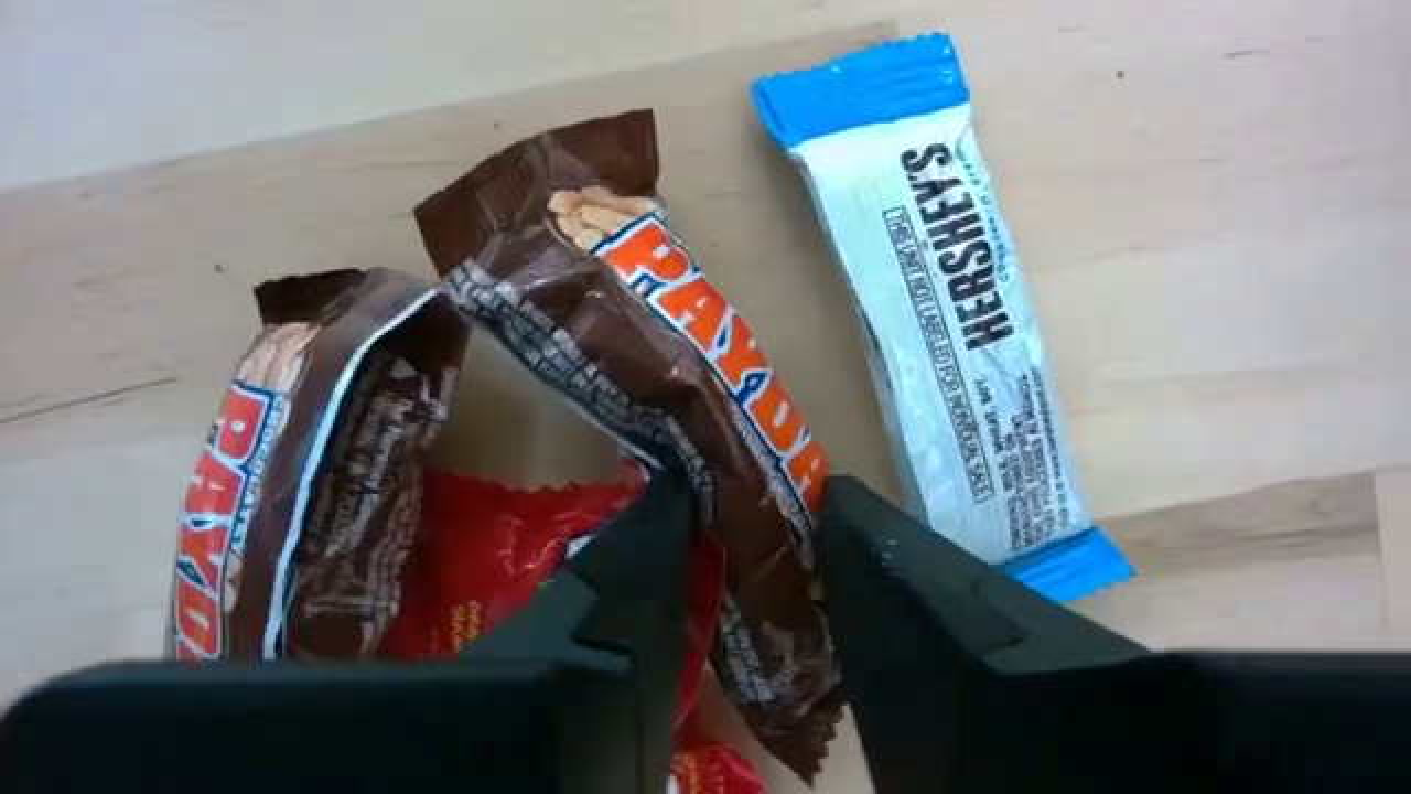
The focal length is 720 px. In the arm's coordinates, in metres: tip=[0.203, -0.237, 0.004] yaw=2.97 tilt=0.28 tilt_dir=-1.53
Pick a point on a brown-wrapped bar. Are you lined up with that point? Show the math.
Brown-wrapped bar: at (660, 398)
Spot straight below the gripper: (770, 513)
Error right in the image ≈ -0.015 m
Error up in the image ≈ 0.020 m
Image right, in the arm's axes = (cos(yaw), sin(yaw)) = (cos(2.97), sin(2.97)) = (-0.985, 0.171)
Image up, in the arm's axes = (-sin(yaw), cos(yaw)) = (-0.171, -0.985)
Move = error right × image right + error up × image up = -0.015 × (-0.985, 0.171) + 0.020 × (-0.171, -0.985) = (0.011, -0.022) m
New position = tip + move = (0.203, -0.237) + (0.011, -0.022) = (0.214, -0.259) m
Distance to move = √(0.011² + (-0.022)²) = 0.025 m
Lined up (within 0.02 m)? 0.025 ≥ 0.02, so no
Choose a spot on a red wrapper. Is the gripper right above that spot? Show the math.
Red wrapper: at (497, 578)
Spot straight below the gripper: (770, 513)
Error right in the image ≈ -0.041 m
Error up in the image ≈ -0.009 m
Image right, in the arm's axes = (cos(yaw), sin(yaw)) = (cos(2.97), sin(2.97)) = (-0.985, 0.171)
Image up, in the arm's axes = (-sin(yaw), cos(yaw)) = (-0.171, -0.985)
Move = error right × image right + error up × image up = -0.041 × (-0.985, 0.171) + (-0.009) × (-0.171, -0.985) = (0.042, 0.002) m
New position = tip + move = (0.203, -0.237) + (0.042, 0.002) = (0.245, -0.235) m
Distance to move = √(0.042² + 0.002²) = 0.042 m
Lined up (within 0.02 m)? 0.042 ≥ 0.02, so no
